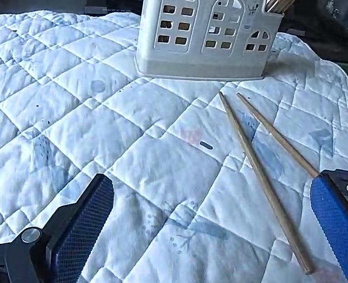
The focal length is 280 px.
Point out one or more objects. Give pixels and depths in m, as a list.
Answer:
- white quilted cloth (30, 125): 0.251 m
- white plastic utensil holder (210, 31): 0.330 m

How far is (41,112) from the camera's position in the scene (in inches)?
10.51

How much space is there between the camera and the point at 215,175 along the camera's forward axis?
0.243m

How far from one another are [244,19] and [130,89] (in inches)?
6.69

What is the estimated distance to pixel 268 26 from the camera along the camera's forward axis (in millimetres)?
346

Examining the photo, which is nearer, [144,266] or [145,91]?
[144,266]

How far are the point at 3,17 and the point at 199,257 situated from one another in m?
0.546

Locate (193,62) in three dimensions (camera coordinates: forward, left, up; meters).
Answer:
(0.356, -0.025, 0.103)

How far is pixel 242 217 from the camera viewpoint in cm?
21.1

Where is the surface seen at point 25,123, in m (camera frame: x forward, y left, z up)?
(0.251, 0.151, 0.013)

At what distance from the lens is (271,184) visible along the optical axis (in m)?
0.241

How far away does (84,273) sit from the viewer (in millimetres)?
160

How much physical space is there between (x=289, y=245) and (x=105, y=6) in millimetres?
655

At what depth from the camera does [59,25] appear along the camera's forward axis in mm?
452

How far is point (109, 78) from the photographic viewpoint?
0.336 metres

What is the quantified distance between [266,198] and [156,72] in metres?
0.217

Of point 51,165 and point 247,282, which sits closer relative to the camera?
point 247,282

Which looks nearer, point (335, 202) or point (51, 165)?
point (335, 202)
